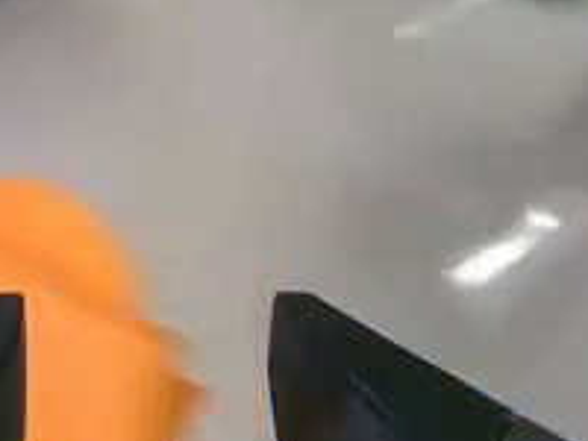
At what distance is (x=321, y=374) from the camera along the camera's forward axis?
0.090 m

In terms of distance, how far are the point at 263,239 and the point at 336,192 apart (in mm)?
47

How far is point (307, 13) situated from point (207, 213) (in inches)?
5.13

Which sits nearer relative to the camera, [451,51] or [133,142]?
[133,142]

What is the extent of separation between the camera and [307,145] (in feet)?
1.466

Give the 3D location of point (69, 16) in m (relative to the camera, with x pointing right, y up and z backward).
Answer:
(-0.101, 0.093, -0.418)

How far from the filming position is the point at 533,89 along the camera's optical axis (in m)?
0.528

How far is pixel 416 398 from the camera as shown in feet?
0.271

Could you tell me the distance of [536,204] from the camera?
0.494 m

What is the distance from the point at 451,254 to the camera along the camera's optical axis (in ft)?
1.503

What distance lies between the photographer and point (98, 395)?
296 millimetres

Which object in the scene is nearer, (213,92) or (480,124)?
(213,92)

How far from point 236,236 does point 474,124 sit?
0.499 feet

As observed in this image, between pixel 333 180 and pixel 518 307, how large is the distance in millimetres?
100

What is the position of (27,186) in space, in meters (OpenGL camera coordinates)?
(-0.098, 0.012, -0.343)

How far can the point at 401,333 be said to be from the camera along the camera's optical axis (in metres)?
0.428

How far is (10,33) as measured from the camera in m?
0.401

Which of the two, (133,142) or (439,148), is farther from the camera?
(439,148)

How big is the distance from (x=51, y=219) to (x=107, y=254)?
2.4 cm

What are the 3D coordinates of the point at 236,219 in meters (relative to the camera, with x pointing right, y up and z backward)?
(-0.026, 0.001, -0.414)

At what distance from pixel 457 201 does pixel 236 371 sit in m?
0.148
